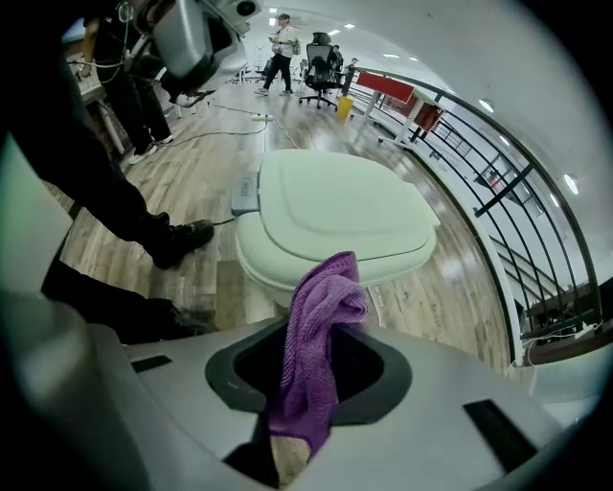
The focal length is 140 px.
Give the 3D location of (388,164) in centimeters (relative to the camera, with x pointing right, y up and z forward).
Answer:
(74.1, 78.0, 115.4)

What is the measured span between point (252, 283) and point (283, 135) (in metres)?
1.218

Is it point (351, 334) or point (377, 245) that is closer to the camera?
point (351, 334)

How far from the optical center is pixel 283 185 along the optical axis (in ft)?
0.481

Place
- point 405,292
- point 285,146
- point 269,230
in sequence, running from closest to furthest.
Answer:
point 269,230 → point 405,292 → point 285,146

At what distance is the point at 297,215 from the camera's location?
0.131 m

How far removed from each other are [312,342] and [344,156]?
0.249m

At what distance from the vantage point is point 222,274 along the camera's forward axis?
1.526ft

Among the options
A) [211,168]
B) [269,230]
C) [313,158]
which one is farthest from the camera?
[211,168]

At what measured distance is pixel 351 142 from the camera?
1.229 metres

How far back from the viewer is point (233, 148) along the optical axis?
0.848 m

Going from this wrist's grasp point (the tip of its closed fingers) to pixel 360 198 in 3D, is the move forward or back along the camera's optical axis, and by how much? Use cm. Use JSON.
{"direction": "forward", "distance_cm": 5.4}

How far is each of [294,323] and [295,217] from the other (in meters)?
0.089

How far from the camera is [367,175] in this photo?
0.630 feet

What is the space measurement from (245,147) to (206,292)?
38.97 inches

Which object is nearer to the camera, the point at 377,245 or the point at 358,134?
the point at 377,245

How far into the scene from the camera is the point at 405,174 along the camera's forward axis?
45.30 inches

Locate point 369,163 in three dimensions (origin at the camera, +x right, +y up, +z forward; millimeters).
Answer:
(102, 143, 217)

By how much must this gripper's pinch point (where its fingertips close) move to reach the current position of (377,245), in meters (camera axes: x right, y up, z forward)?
(0.074, 0.055, 0.029)

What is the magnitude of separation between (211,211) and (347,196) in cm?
65.7

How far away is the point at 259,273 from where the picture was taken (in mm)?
117

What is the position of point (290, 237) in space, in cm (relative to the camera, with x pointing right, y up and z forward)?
(-1.6, 0.8, 12.1)

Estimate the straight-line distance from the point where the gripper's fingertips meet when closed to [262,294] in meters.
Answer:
0.403

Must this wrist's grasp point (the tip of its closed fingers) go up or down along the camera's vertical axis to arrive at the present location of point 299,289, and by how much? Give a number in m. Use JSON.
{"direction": "up", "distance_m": 0.022}

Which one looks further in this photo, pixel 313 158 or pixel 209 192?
pixel 209 192

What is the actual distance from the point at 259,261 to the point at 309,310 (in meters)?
0.056

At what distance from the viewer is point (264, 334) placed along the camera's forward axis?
0.246ft
